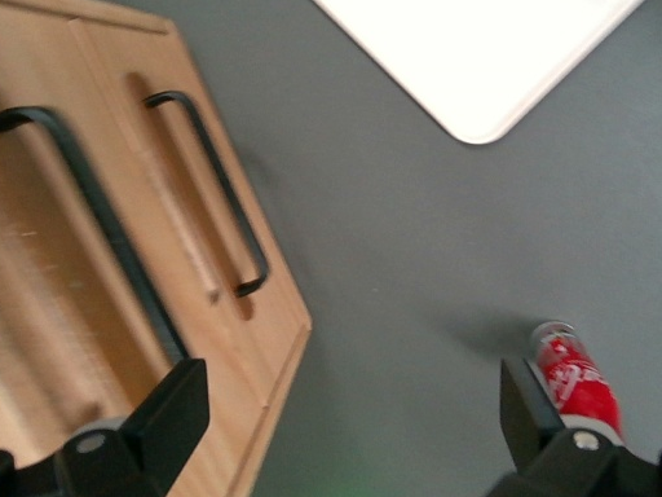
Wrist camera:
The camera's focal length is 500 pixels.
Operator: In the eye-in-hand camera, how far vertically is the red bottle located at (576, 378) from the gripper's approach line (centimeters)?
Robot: 14.5 centimeters down.
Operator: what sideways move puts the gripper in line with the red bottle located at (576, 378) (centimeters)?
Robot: 18.4 centimeters right.
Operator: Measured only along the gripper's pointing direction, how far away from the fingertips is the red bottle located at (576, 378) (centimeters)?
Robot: 27.4 centimeters.
